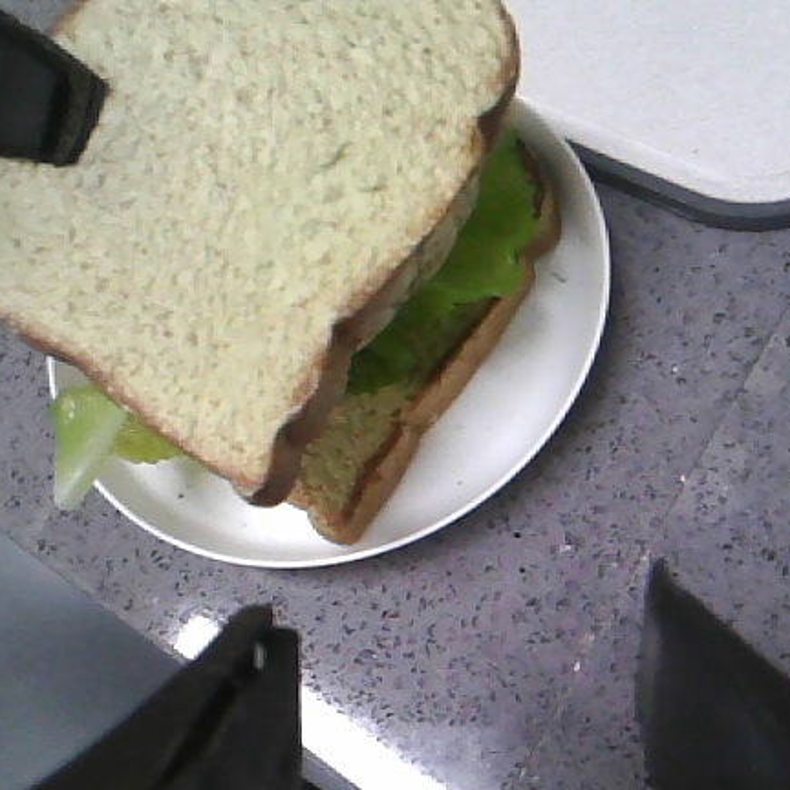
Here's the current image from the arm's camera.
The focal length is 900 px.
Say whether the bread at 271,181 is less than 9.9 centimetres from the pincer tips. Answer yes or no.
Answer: No
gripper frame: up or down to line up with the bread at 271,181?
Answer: Up
